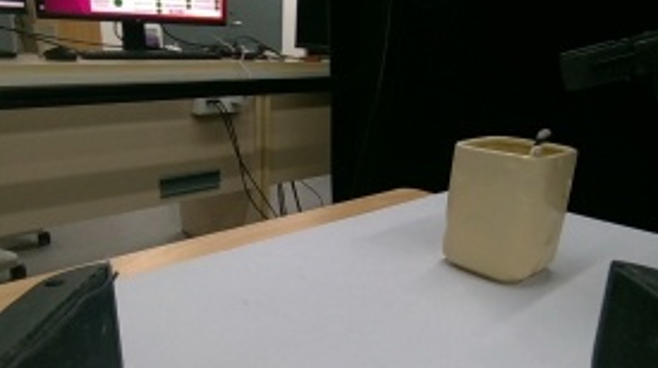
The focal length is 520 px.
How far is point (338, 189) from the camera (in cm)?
164.4
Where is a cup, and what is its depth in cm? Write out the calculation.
Location: (513, 173)
Edges: (448, 199), (564, 218)
Span in the image = √((564 - 448)² + (218 - 199)²) = 118 px
True span ≈ 9.7 cm
Depth = focal length · true span / span in the image = 520 · 9.7 / 118 = 42.7 cm
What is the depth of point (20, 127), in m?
1.268
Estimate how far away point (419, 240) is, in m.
0.537
